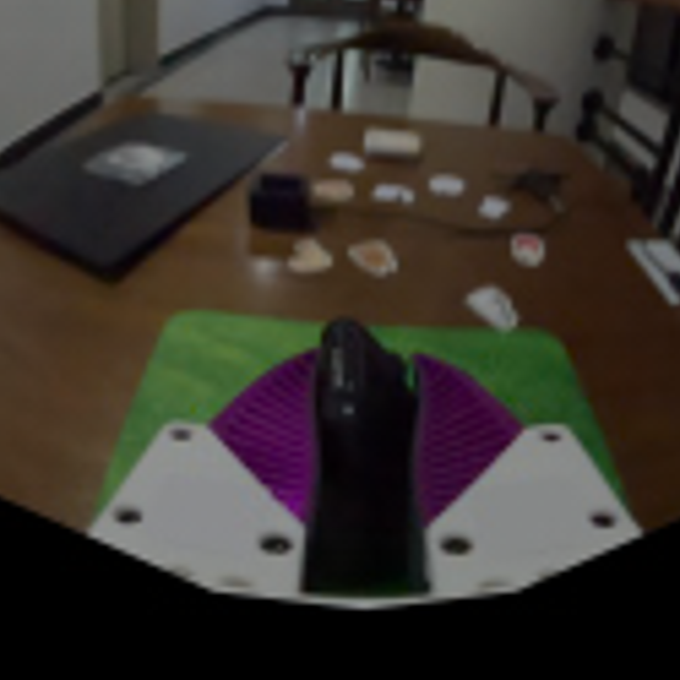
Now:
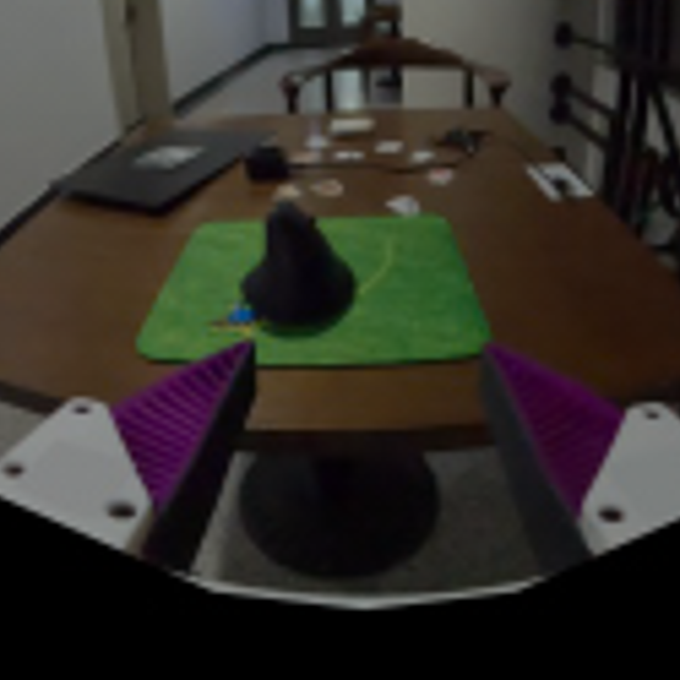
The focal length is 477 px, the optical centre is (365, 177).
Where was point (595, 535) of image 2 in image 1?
on the gripper
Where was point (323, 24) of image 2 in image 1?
out of view
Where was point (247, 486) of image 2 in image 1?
hidden
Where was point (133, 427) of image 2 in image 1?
on the gripper
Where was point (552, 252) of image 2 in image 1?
out of view
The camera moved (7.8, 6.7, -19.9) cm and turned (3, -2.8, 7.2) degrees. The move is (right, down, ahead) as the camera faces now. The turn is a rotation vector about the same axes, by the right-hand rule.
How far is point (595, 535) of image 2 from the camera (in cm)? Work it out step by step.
Match in image 1: it moves with the camera, so can't triangulate
Depth by eye ≈ 5.6 cm
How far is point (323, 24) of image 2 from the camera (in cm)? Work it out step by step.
Match in image 1: out of view, so can't triangulate
Depth by eye ≈ 677.1 cm
